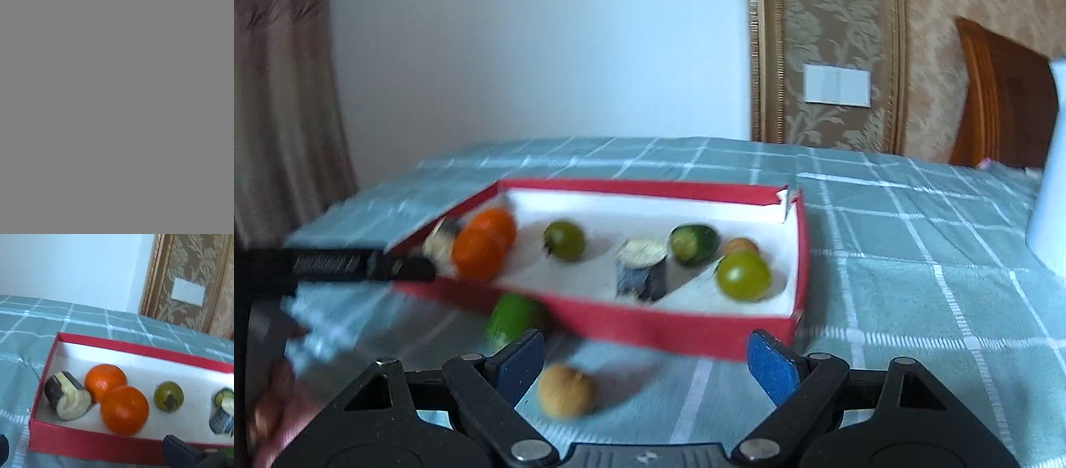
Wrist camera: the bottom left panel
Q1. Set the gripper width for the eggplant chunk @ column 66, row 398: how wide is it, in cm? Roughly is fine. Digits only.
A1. 3

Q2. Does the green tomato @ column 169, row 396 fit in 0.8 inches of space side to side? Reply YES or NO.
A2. NO

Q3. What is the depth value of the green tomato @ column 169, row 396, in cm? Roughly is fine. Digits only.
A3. 24

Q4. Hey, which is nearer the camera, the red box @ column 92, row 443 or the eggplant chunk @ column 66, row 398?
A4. red box

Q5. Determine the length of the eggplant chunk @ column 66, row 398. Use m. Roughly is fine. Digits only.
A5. 0.05

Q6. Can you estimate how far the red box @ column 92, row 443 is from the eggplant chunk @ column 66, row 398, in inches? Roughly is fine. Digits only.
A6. 2

